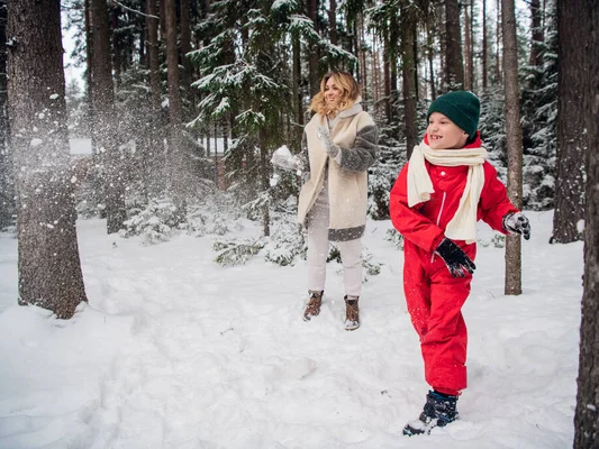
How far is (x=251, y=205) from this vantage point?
9152mm

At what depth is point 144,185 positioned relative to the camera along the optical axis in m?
14.3

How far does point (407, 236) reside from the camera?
2219 millimetres

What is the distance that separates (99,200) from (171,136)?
548 cm

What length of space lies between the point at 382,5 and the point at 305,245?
19.8 feet

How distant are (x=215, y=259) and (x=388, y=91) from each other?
19.1 metres

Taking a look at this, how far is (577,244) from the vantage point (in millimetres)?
5871

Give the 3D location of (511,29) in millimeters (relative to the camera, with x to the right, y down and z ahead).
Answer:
(2010, -1843, 3501)

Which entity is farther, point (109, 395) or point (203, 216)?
point (203, 216)

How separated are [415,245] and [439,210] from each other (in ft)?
0.86

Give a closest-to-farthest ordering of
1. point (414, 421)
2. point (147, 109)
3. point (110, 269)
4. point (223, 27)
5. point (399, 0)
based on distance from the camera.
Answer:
point (414, 421), point (110, 269), point (399, 0), point (223, 27), point (147, 109)

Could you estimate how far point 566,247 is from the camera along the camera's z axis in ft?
19.3

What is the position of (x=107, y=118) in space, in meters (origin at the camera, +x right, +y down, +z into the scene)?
(-5.50, -3.05, 11.07)

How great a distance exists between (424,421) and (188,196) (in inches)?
546

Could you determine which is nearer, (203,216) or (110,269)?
(110,269)

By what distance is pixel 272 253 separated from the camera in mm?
6224

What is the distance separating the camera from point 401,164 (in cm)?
1370

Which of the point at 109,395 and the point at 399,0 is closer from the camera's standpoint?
the point at 109,395

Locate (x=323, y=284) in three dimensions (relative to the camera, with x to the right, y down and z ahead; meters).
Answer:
(0.25, 0.62, 3.88)

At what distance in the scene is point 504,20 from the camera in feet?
11.5

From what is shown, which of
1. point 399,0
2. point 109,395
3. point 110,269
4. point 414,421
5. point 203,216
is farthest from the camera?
point 203,216

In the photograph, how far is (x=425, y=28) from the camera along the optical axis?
7951 mm

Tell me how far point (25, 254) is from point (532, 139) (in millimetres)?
13689
